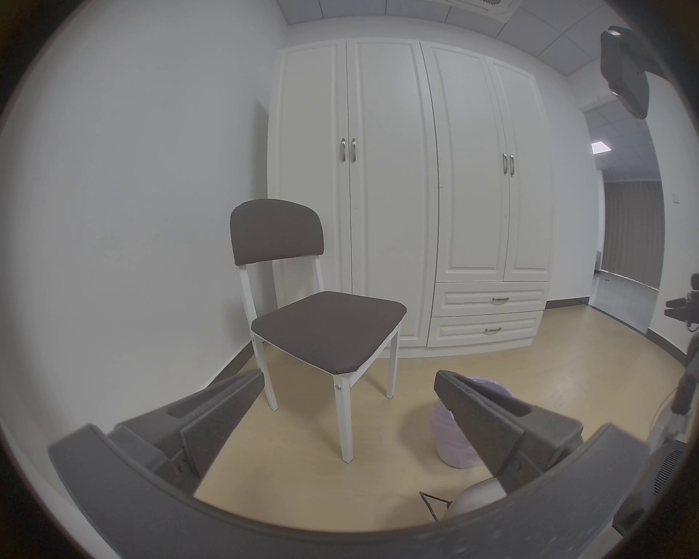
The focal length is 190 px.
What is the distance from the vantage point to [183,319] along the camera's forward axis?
57.9cm

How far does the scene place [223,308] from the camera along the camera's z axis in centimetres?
81.4

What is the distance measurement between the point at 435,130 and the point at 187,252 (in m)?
1.19

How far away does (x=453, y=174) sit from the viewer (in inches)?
28.37

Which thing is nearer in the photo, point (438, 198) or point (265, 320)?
point (265, 320)

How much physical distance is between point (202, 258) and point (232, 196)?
15.07 inches

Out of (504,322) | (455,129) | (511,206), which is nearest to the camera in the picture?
(455,129)

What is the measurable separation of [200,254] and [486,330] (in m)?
1.48

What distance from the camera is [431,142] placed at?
690 millimetres

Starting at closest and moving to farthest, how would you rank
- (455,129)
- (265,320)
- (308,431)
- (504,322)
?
(265,320) → (308,431) → (455,129) → (504,322)

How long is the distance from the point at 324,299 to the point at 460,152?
89.5 cm

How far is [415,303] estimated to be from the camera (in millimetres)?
892

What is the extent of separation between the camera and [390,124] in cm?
68.7

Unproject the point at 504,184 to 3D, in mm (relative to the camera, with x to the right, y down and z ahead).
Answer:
(764, -472, 699)

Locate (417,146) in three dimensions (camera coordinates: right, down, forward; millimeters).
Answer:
(307, -595, 704)

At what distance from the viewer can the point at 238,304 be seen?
3.041 ft

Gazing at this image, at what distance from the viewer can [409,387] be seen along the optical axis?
0.78 meters

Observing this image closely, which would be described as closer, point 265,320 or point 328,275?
point 265,320

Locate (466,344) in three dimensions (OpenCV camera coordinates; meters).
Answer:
(0.659, 0.358, 0.925)

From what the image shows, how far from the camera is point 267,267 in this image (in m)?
1.17

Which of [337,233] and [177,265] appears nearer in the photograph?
[177,265]

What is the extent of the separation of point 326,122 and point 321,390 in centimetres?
123.1

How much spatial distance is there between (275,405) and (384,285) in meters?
0.71
